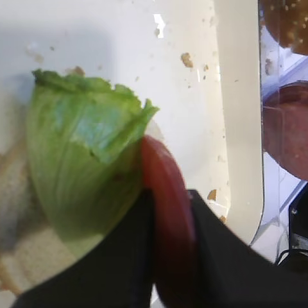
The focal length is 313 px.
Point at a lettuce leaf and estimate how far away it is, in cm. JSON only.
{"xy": [81, 161], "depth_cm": 10.8}
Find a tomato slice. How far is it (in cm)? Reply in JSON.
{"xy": [166, 212], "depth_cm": 9.5}
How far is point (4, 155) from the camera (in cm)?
11.4
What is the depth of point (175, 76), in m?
0.175
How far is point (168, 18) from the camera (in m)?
0.162
